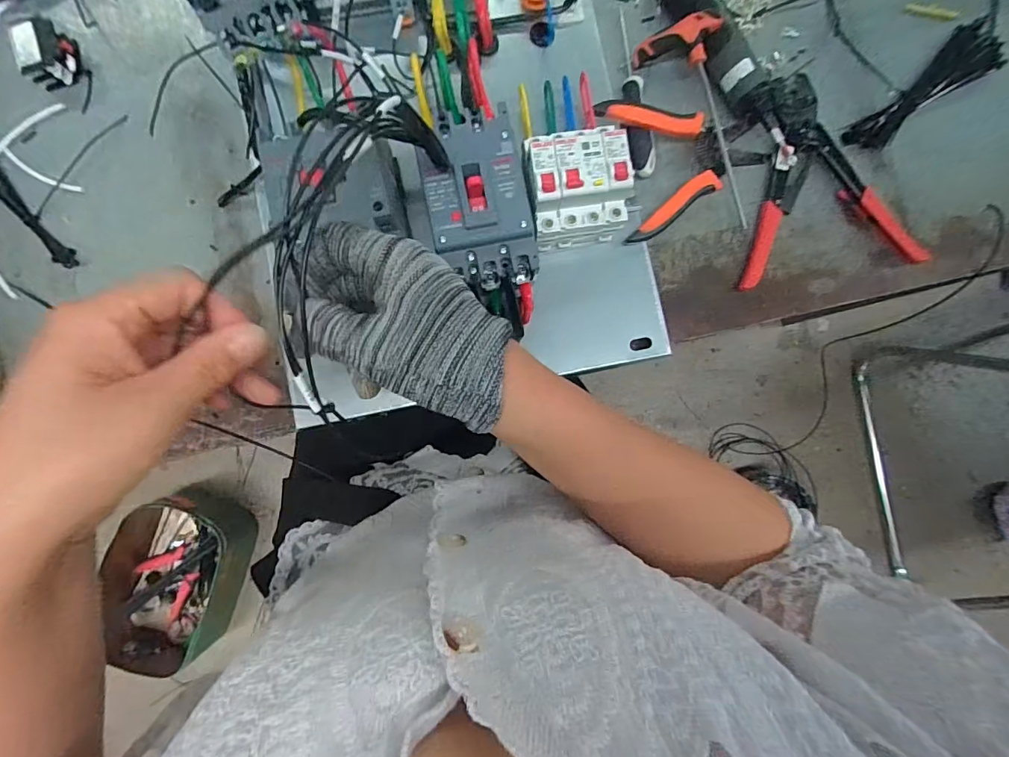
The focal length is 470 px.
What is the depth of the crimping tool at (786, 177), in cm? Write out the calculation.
Edge pixels: (759, 84), (758, 284)
Real size parallel to the image plane ≈ 17.6 cm
Size in the image = √((759 - 758)² + (284 - 84)²) = 200 px
Distance from the camera = focal length · real size / size in the image = 470 · 17.6 / 200 = 41.4 cm
